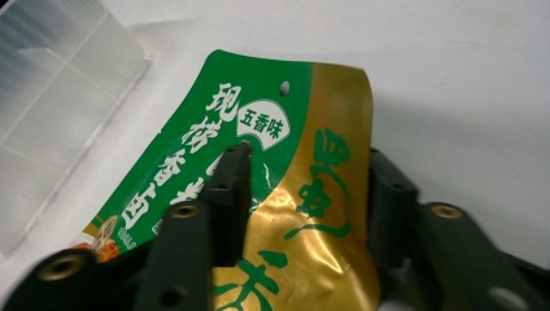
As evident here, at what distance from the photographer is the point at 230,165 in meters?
0.09

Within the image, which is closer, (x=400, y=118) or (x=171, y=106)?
(x=400, y=118)

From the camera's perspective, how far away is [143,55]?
0.866 ft

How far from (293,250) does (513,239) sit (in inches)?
2.70

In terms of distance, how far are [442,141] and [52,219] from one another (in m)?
0.27

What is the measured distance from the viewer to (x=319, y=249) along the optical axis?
99 millimetres

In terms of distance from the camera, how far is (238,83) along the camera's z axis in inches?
6.52

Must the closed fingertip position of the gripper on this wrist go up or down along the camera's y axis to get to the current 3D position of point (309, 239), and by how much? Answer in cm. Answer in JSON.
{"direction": "down", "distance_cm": 2.4}

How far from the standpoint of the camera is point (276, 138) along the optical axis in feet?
0.44

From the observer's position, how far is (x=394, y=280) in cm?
8.0

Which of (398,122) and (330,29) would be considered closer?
(398,122)

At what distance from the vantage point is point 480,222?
0.296 feet

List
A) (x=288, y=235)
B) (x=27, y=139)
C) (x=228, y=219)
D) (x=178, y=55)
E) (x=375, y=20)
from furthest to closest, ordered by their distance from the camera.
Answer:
(x=178, y=55), (x=27, y=139), (x=375, y=20), (x=288, y=235), (x=228, y=219)

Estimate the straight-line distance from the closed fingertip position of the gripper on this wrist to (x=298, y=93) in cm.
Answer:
4.4

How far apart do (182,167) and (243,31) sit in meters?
0.12

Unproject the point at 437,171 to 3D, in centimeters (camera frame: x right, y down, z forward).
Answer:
(6.0, 0.6, 10.3)

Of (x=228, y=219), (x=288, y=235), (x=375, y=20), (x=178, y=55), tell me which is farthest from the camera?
(x=178, y=55)

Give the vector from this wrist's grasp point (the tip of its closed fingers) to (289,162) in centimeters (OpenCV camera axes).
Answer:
(-0.2, -0.3, 1.1)

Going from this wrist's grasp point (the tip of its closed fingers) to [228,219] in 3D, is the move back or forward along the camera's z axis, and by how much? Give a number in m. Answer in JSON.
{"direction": "back", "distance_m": 0.038}

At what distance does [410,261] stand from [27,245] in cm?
27.1

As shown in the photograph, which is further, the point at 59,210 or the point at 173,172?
the point at 59,210

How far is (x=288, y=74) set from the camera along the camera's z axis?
0.15 m

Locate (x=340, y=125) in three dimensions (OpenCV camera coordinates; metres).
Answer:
(0.024, -0.011, 0.104)

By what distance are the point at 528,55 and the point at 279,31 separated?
135mm

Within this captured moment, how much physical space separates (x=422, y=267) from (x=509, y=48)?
10.2cm

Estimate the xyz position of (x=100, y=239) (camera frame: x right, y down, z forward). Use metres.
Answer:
(-0.098, 0.047, 0.157)

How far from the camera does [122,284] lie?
0.06 metres
